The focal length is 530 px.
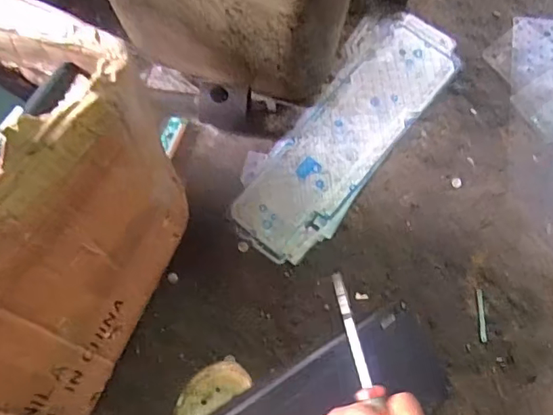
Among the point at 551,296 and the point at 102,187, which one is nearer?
the point at 102,187

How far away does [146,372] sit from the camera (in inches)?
26.41

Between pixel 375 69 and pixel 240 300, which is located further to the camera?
pixel 375 69

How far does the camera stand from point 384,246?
73.6 cm

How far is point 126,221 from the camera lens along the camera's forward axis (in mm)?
484

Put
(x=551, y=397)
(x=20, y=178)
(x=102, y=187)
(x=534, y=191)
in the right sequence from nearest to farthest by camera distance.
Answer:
(x=20, y=178), (x=102, y=187), (x=551, y=397), (x=534, y=191)

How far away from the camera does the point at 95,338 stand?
20.64 inches

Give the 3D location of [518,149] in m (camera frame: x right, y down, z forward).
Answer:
(0.374, -0.089, 0.791)

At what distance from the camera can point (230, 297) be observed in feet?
2.34

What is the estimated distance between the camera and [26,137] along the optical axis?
1.193ft

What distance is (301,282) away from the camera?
2.359 feet

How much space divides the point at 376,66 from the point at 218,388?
52.6cm

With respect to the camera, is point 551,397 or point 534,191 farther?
point 534,191

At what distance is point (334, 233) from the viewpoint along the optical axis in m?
0.74

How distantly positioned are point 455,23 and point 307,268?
470 millimetres

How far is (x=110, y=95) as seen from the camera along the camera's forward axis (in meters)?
0.39

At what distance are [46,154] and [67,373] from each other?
23.0 centimetres

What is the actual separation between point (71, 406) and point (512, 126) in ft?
2.32

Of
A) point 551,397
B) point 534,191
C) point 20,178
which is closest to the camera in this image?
point 20,178

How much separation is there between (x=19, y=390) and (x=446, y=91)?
0.69 meters

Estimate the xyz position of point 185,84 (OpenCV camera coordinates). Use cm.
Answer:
(-13.3, -18.1, 81.3)

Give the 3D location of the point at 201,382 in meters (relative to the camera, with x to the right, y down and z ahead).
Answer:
(-0.088, 0.209, 0.627)

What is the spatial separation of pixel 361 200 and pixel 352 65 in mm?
217
